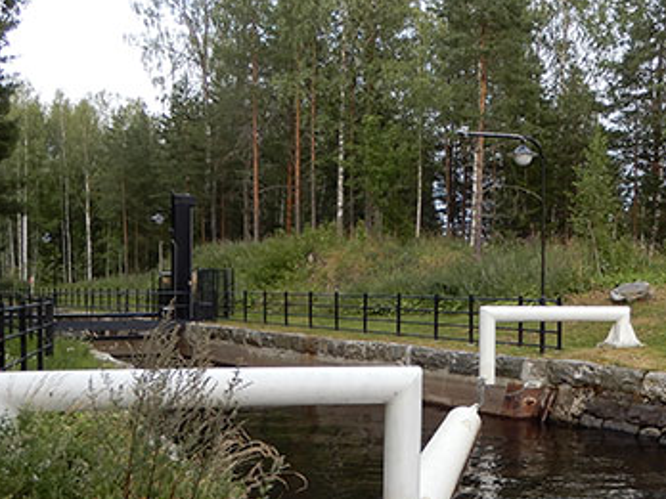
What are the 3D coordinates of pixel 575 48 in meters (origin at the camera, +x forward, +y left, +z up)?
(34.82, -9.68, 7.98)

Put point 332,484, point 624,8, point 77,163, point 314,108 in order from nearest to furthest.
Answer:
point 332,484 → point 624,8 → point 314,108 → point 77,163

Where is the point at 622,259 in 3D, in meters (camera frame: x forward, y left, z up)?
(23.39, -7.95, -0.24)

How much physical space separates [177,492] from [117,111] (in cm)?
5371

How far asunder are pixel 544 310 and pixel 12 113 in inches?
1831

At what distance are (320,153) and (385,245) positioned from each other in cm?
854

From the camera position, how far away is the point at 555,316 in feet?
49.5

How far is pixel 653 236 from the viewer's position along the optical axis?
31171 millimetres

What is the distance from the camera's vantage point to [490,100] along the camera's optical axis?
28.9m

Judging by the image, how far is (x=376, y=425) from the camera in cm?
1452

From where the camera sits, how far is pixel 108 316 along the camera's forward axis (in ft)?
58.1

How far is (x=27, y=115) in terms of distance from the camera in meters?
54.8

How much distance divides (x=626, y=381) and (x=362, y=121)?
2411 cm

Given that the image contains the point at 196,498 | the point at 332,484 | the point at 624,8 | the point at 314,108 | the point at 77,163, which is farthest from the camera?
the point at 77,163

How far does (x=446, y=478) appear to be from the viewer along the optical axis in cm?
843

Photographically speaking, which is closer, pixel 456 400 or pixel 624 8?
pixel 456 400

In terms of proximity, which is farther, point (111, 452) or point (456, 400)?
point (456, 400)

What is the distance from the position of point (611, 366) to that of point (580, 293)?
7703 millimetres

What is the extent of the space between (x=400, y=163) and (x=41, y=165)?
24021mm

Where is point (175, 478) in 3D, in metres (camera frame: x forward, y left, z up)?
(4.19, 0.73, -1.08)

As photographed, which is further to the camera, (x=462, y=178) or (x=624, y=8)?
(x=462, y=178)

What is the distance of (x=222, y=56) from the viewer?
40950mm

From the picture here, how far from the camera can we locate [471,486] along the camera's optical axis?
10091 mm
